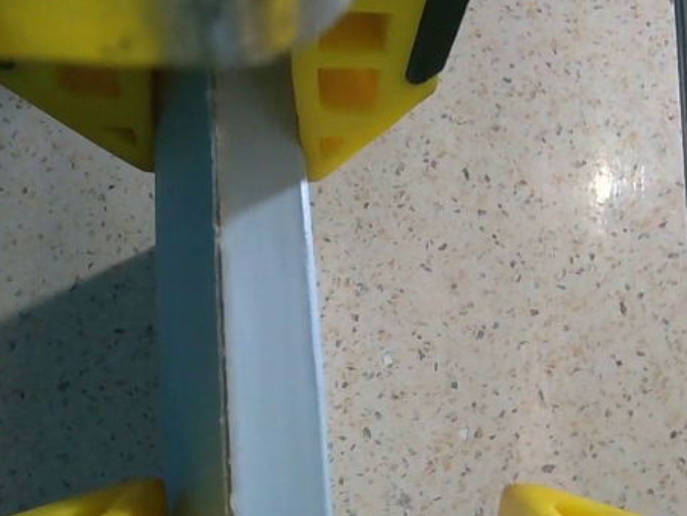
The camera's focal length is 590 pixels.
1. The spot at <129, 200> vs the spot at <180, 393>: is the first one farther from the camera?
yep
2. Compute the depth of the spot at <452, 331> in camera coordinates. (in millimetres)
240
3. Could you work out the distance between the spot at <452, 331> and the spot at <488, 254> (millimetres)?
36
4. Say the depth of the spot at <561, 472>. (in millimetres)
231
